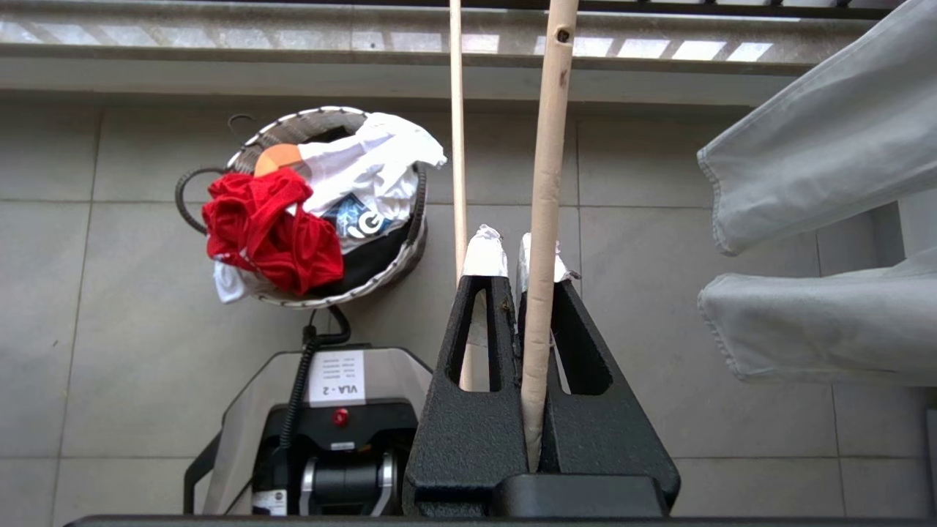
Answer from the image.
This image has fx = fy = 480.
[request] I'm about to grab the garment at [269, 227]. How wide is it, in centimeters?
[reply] 18.7 cm.
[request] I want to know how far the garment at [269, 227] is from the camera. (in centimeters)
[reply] 71.0 cm.
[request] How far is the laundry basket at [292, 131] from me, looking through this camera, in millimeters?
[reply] 856 mm.
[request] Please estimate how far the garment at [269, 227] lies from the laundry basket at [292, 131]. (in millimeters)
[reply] 236 mm.
